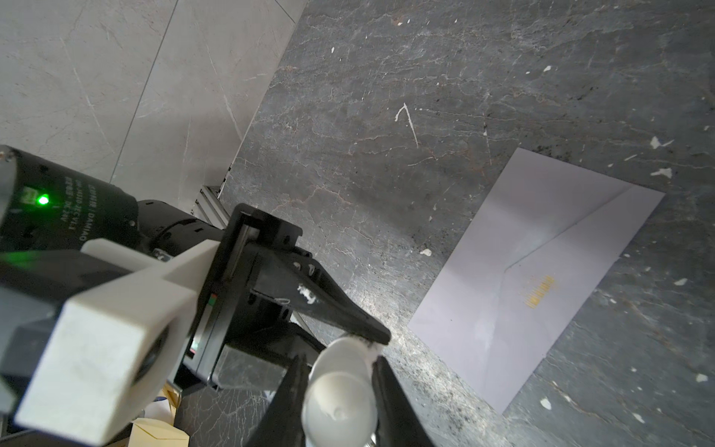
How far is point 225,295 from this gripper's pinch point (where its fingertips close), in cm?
7.2

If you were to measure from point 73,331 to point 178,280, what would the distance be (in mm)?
41

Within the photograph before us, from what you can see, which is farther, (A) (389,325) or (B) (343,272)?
(B) (343,272)

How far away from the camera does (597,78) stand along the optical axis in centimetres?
23.4

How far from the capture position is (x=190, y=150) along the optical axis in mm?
597

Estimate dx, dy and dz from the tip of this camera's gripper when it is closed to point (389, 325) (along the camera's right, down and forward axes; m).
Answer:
(0.060, 0.067, 0.215)

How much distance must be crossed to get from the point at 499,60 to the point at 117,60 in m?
0.618

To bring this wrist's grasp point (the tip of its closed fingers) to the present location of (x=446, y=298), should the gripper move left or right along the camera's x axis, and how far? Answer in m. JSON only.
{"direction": "right", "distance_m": 0.116}

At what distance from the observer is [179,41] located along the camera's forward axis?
0.493 metres

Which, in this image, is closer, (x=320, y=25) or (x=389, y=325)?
(x=389, y=325)

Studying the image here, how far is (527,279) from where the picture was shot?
0.238 m

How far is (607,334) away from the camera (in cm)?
20.4

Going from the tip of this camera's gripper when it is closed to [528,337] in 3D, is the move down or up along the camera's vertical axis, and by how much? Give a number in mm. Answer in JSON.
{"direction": "down", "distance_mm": 48}

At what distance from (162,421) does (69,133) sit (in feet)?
1.840

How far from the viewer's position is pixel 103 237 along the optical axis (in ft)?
0.457

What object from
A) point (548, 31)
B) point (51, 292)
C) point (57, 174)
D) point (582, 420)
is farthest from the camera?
point (548, 31)

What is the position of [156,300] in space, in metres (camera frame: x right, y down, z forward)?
(-0.054, 0.021, 0.073)

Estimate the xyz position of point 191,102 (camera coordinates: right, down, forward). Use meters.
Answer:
(-0.331, -0.252, 0.553)

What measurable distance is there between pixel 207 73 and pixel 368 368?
650mm

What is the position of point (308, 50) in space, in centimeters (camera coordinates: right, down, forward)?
(-6.5, -31.9, 49.3)

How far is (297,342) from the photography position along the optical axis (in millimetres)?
160

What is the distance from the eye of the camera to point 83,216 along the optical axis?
0.130 metres

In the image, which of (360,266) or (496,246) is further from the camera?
(360,266)

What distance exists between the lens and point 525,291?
237 mm

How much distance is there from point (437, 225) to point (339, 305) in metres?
0.203

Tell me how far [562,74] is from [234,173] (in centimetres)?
57.6

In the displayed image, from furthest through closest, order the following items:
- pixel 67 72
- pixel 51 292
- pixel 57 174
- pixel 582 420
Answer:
1. pixel 67 72
2. pixel 582 420
3. pixel 57 174
4. pixel 51 292
